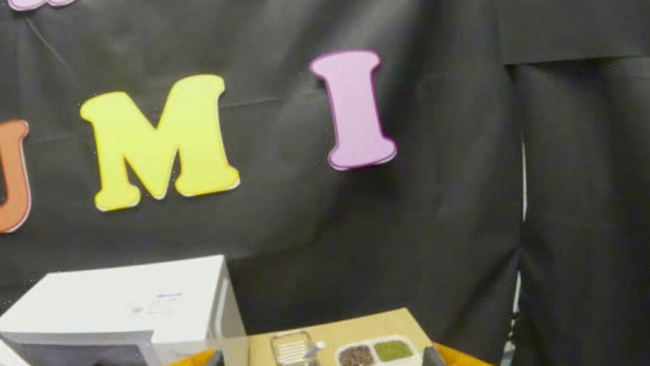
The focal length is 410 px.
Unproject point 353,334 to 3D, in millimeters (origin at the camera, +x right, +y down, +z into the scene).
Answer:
(69, 393, 841)

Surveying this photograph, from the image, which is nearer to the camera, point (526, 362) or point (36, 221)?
point (36, 221)

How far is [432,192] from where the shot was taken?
98.1cm

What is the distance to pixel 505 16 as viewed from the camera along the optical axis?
2.807 feet

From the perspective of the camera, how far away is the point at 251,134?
90.8 centimetres

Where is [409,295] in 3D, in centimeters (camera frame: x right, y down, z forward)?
(23.2, 34.3, 101.6)

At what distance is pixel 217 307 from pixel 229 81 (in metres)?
0.58

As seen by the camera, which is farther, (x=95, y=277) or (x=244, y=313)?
(x=244, y=313)

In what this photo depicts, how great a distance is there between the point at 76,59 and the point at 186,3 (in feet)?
1.01

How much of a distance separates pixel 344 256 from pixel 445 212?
29.2cm

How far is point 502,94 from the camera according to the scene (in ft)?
3.02

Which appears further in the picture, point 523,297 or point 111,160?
point 523,297

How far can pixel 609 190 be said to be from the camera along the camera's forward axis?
2.225ft

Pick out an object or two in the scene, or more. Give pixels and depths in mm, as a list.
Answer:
- small metal container (296,362): 698 mm

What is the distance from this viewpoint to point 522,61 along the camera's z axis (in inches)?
33.37

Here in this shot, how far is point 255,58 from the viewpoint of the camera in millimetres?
886

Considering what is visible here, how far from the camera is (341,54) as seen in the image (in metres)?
0.89

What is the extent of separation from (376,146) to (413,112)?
13.6 cm
